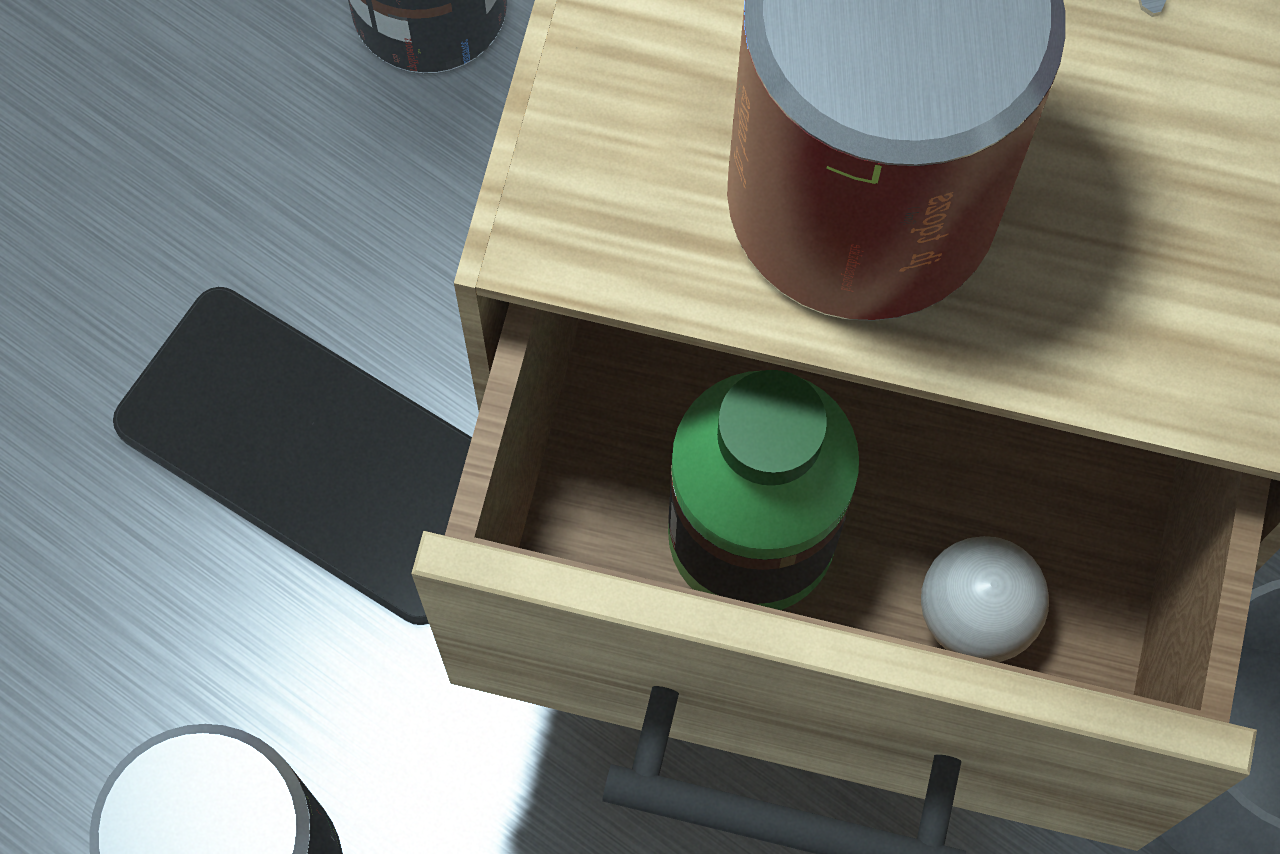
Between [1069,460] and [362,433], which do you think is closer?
[1069,460]

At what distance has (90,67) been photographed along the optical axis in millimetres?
1011

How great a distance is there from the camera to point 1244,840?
846 millimetres

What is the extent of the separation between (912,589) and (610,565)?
9.8cm

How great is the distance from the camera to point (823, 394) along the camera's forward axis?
0.706m

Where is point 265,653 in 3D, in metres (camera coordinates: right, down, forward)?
(-0.146, 0.088, 0.935)

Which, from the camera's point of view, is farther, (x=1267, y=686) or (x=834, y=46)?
(x=1267, y=686)

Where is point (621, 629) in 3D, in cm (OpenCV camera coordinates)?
(-0.5, 5.3, 63.2)

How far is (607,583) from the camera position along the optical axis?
2.063 feet

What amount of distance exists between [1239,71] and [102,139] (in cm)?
51.5

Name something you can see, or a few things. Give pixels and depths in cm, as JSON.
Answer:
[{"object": "bottle", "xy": [760, 488], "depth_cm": 67.9}, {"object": "ball", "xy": [985, 598], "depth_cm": 73.5}]

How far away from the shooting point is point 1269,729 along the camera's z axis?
92.3cm

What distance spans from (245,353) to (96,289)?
0.071 meters

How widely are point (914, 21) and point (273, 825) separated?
1.277ft

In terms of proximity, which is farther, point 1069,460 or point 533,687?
point 1069,460

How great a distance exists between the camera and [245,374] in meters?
0.961

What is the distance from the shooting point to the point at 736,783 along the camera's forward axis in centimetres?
92.0

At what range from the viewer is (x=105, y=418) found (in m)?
0.964
